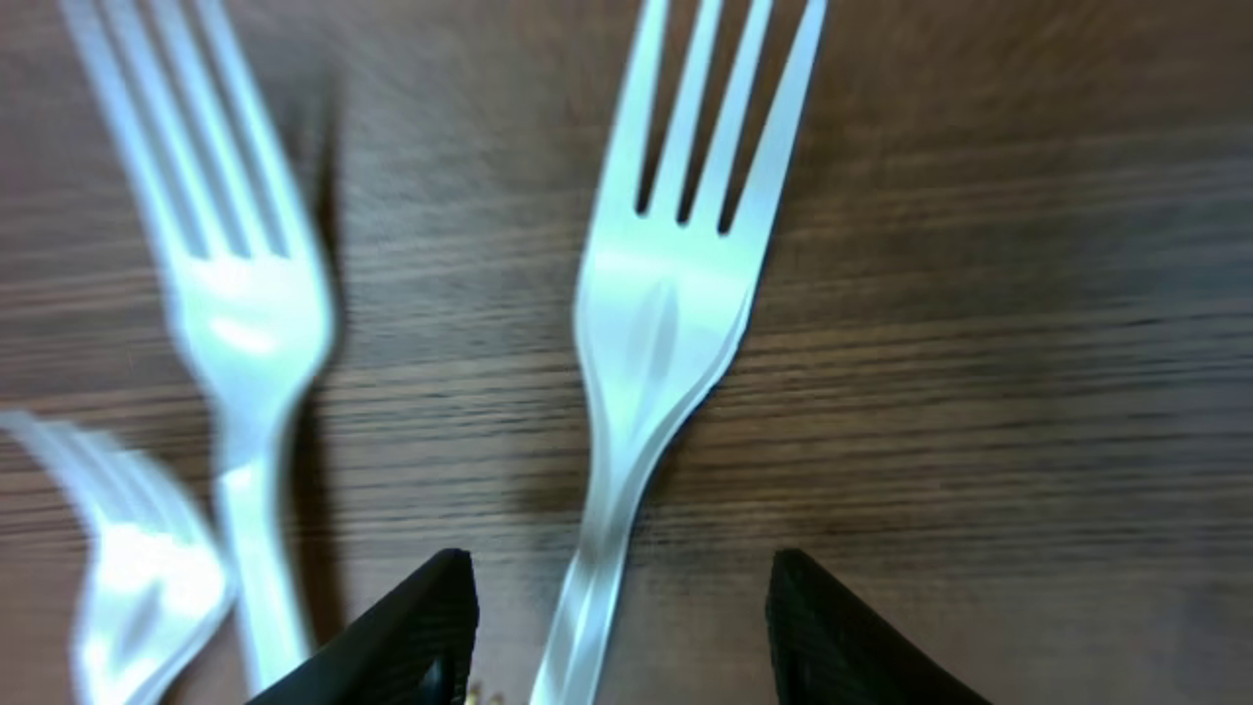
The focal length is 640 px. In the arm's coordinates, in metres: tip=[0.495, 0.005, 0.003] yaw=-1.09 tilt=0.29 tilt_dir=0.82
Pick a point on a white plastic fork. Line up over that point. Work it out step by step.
White plastic fork: pixel (668, 275)
Going straight down, the gripper lands at: (631, 533)
Error right in the image ≈ 0.006 m
Error up in the image ≈ 0.044 m
Image right, in the arm's axes = (cos(yaw), sin(yaw)) = (cos(-1.09), sin(-1.09)) = (0.462, -0.887)
Image up, in the arm's axes = (-sin(yaw), cos(yaw)) = (0.887, 0.462)
Move = error right · image right + error up · image up = 0.006 · (0.462, -0.887) + 0.044 · (0.887, 0.462) = (0.042, 0.015) m
New position = tip + move = (0.495, 0.005) + (0.042, 0.015) = (0.537, 0.020) m
Distance to move = √(0.042² + 0.015²) = 0.045 m
Lined up before moving (within 0.02 m)? 0.045 ≥ 0.02, so no
